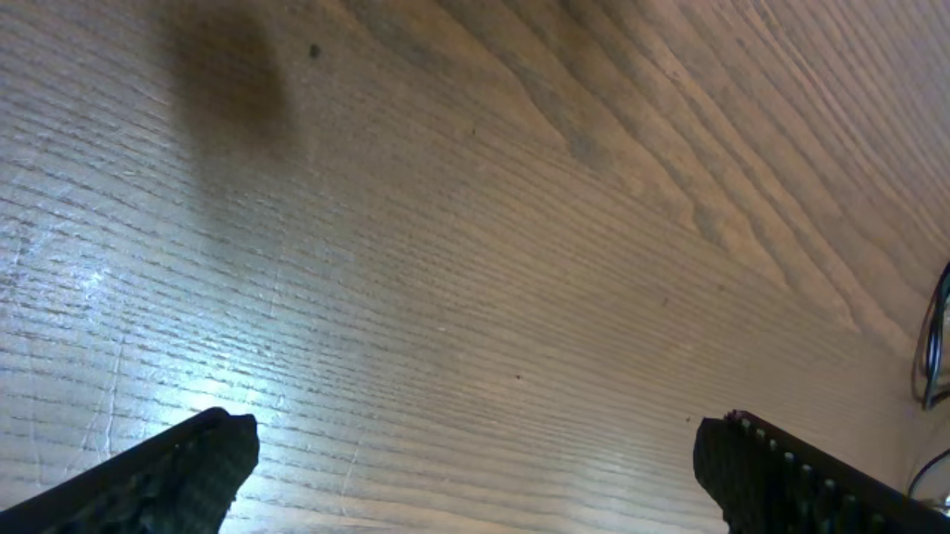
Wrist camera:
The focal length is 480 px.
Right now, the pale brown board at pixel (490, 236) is 102 millimeters from the gripper tips.
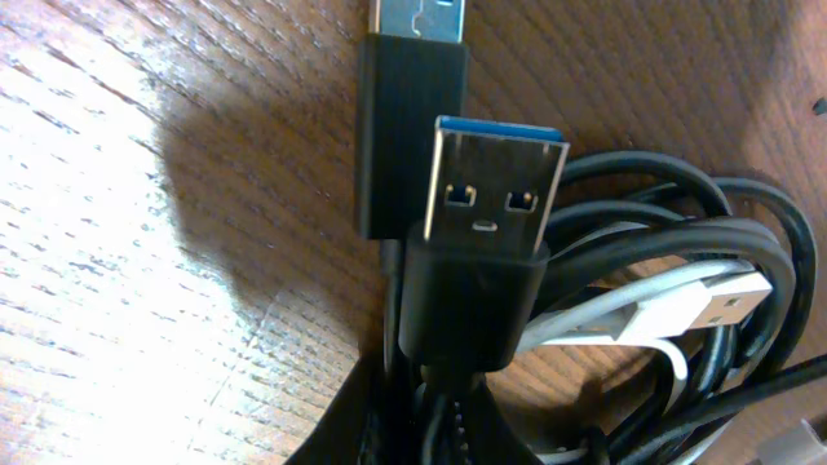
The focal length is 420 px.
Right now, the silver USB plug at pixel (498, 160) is 62 millimeters from the gripper tips.
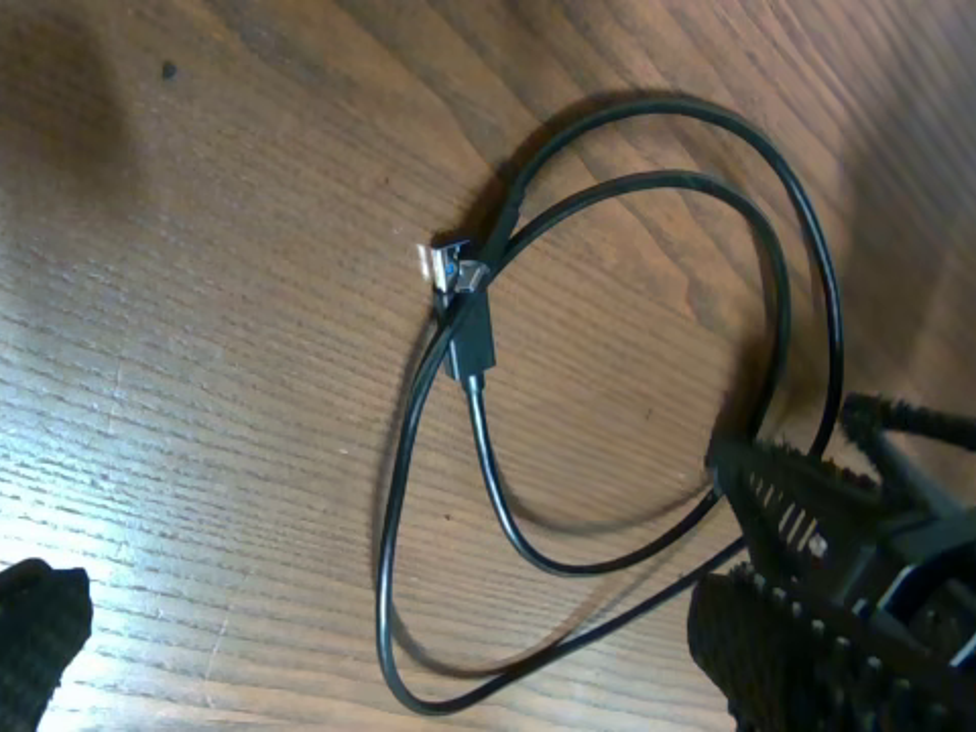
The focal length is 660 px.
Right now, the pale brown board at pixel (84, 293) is 101 millimeters from the gripper tips.
